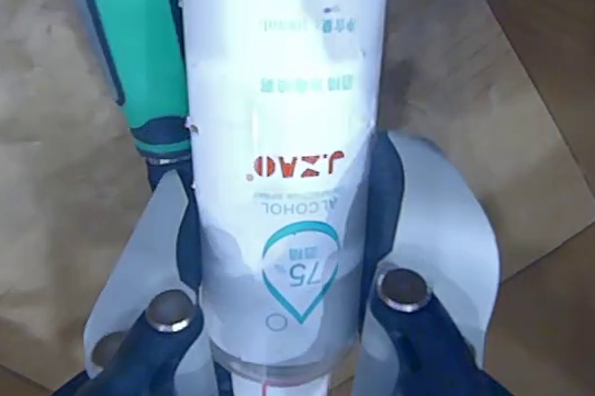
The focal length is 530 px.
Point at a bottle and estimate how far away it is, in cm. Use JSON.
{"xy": [283, 8], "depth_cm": 9.3}
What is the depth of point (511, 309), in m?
0.221
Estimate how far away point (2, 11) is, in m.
0.144
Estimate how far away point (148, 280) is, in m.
0.096
